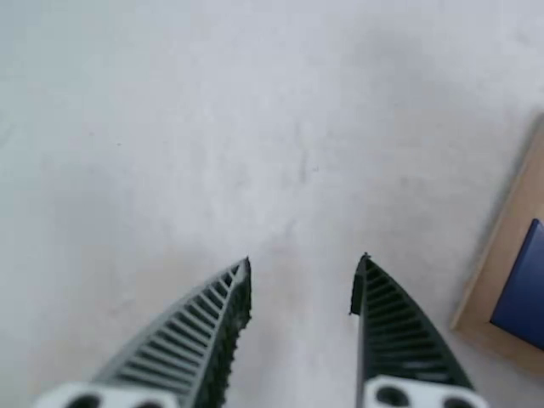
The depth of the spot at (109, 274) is 16 cm.
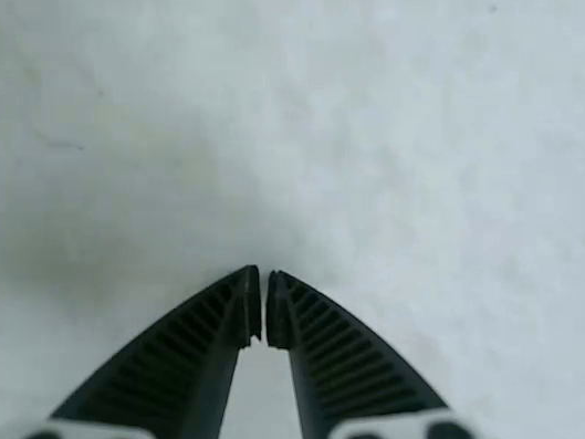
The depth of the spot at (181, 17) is 10 cm.
